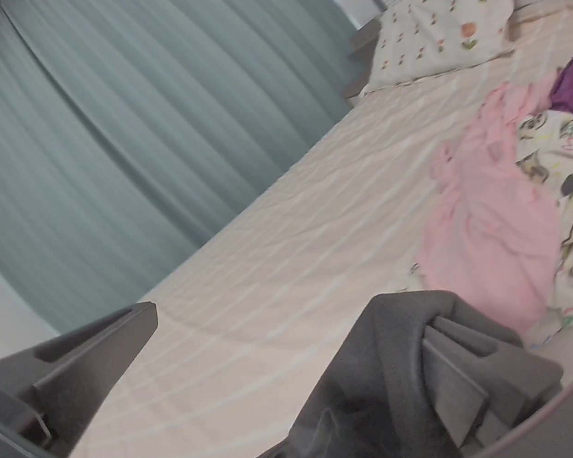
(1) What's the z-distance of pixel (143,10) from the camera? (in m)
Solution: 0.832
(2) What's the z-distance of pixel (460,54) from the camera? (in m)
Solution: 0.459
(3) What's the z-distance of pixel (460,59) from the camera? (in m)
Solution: 0.466
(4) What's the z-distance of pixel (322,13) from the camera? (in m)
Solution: 1.062
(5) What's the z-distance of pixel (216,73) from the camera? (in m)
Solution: 1.080
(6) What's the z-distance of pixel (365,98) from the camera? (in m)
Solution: 0.942
